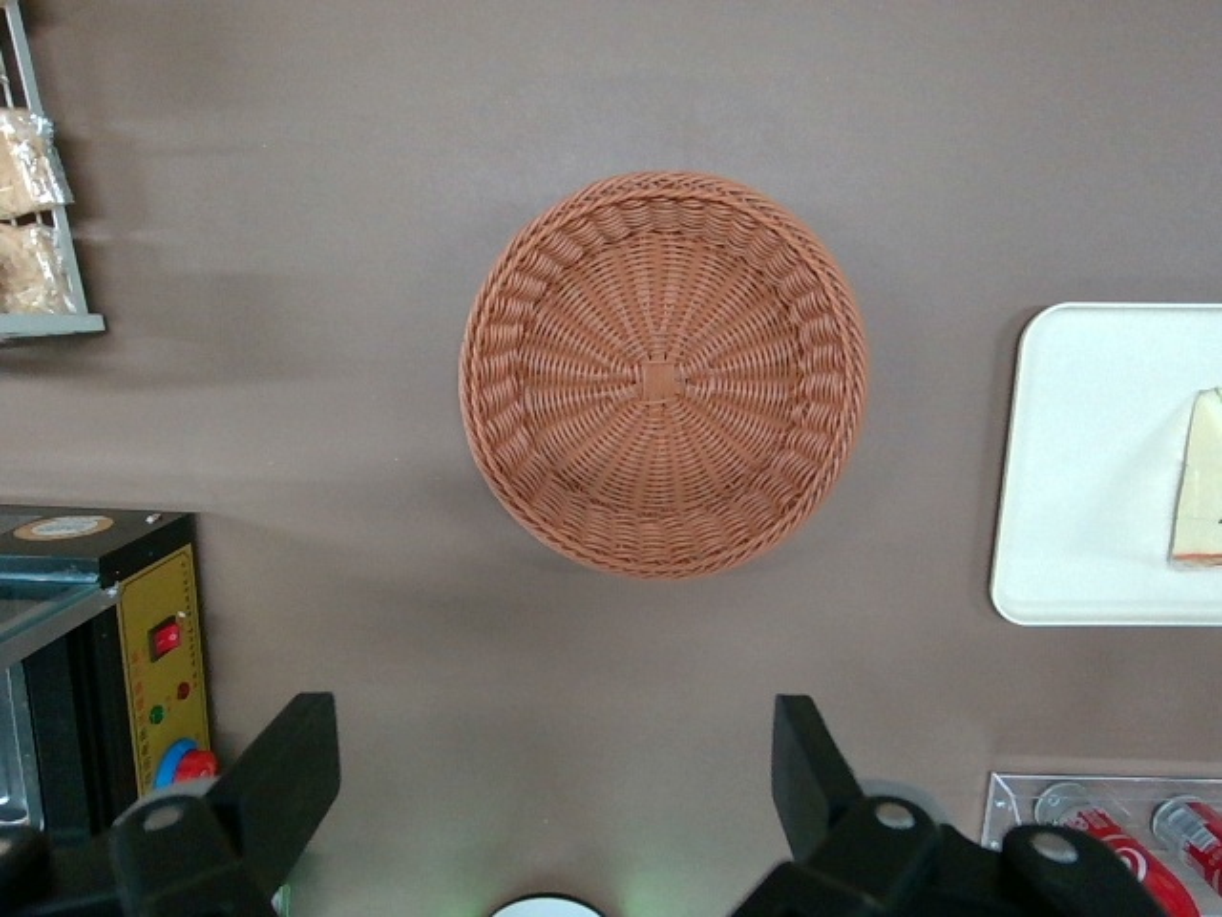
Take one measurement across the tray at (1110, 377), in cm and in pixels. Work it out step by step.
Physical size ≈ 26.6 cm
Edges: (1106, 623), (1110, 304)
Size in the image = √((1110 - 1106)² + (623 - 304)²) = 319 px
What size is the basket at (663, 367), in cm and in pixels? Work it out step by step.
Physical size ≈ 29.1 cm
Edges: (663, 172), (663, 577)
Size in the image = 577 - 172 = 405 px
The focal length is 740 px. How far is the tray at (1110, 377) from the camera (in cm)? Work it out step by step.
Depth = focal length · physical size / size in the image = 740 · 26.6 / 319 = 61.7 cm
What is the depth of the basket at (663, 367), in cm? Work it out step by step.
Depth = focal length · physical size / size in the image = 740 · 29.1 / 405 = 53.2 cm
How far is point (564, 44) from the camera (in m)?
0.538
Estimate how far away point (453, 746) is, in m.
0.657
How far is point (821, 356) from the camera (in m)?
0.549
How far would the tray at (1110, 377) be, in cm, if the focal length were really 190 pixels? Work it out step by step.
Depth = focal length · physical size / size in the image = 190 · 26.6 / 319 = 15.8 cm
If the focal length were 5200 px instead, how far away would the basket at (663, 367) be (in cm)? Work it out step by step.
Depth = focal length · physical size / size in the image = 5200 · 29.1 / 405 = 373.6 cm
